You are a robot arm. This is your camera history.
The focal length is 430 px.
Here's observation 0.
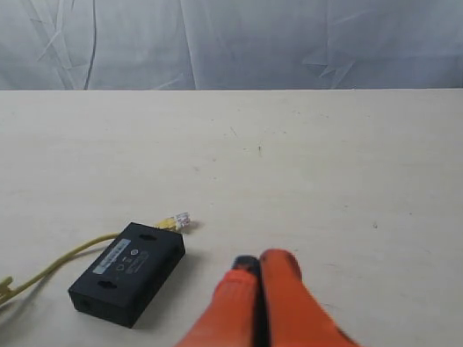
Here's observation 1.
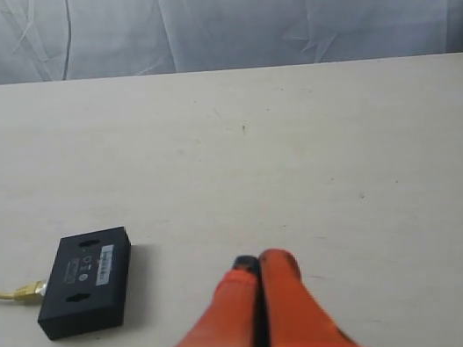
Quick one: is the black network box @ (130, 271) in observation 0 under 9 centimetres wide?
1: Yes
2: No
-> 1
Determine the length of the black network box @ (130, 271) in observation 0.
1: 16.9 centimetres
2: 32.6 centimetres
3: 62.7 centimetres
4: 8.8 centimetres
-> 4
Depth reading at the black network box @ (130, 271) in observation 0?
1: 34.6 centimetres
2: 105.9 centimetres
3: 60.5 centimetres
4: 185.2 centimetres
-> 1
